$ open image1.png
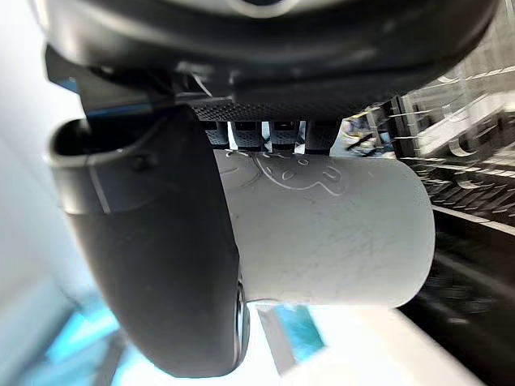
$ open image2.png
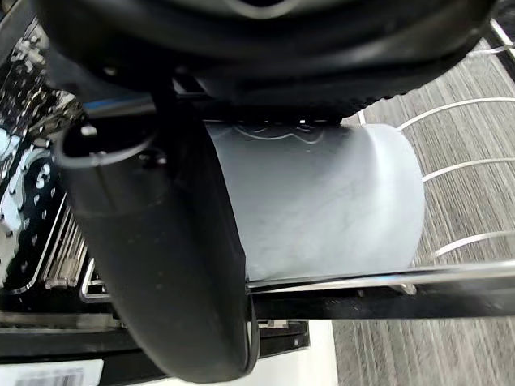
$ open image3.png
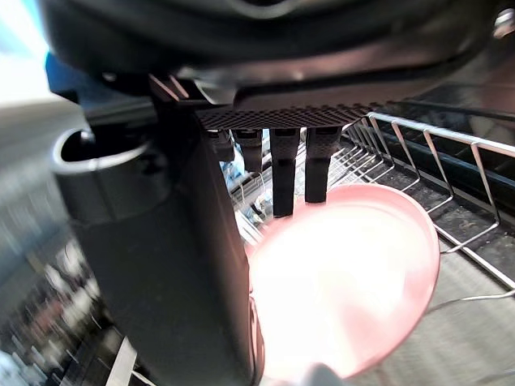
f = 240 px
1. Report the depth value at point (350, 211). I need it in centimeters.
25.0 cm
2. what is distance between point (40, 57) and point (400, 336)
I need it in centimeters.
42.9 cm
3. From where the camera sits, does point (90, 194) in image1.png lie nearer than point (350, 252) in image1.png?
Yep
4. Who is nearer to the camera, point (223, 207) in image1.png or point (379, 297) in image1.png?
Point (223, 207) in image1.png
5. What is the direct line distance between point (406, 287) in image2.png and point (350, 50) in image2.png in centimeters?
8.4 cm
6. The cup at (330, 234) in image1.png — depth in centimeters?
8.7 cm
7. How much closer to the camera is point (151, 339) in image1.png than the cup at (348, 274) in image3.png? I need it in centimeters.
15.1 cm
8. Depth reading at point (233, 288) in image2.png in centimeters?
6.8 cm
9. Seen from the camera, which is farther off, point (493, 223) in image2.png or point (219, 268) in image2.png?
Point (493, 223) in image2.png
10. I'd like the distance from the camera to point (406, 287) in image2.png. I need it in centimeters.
8.9 cm
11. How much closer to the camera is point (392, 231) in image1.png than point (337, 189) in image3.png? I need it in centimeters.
17.1 cm
